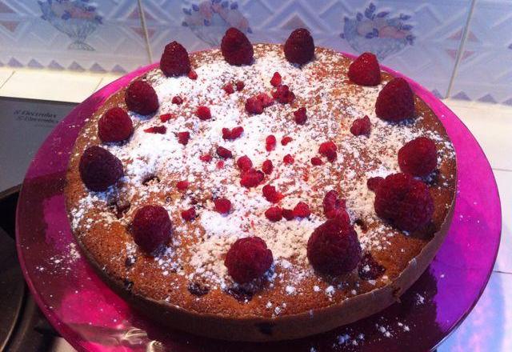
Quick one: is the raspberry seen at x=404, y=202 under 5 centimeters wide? yes
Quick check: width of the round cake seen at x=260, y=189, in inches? 8 inches
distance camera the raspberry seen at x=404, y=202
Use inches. 16 inches
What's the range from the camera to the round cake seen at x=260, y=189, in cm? 44 centimeters
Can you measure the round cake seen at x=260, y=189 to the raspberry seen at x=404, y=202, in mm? 82 millimeters
